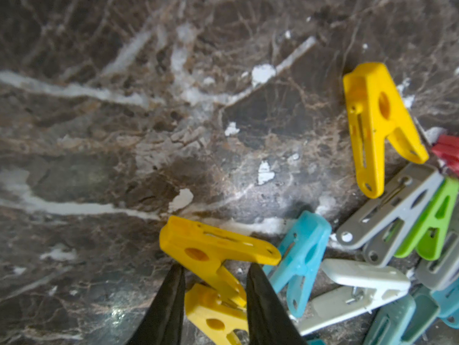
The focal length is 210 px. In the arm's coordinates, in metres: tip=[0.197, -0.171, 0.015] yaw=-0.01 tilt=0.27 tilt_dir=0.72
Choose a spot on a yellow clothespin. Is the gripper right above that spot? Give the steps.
Yellow clothespin: pixel (199, 244)
Going straight down, the gripper lands at: (214, 276)
Gap right in the image: about -0.007 m
Gap up in the image: about 0.021 m
Image right, in the arm's axes = (cos(yaw), sin(yaw)) = (cos(-0.01), sin(-0.01)) = (1.000, -0.010)
Image up, in the arm's axes = (-sin(yaw), cos(yaw)) = (0.010, 1.000)
Move = gap right * image right + gap up * image up = -0.007 * (1.000, -0.010) + 0.021 * (0.010, 1.000) = (-0.007, 0.021) m
New position = tip + move = (0.197, -0.171) + (-0.007, 0.021) = (0.190, -0.150) m
Length of the move = sqrt((-0.007)^2 + 0.021^2) = 0.022 m
Lined up (within 0.02 m)? 0.022 >= 0.02, so no
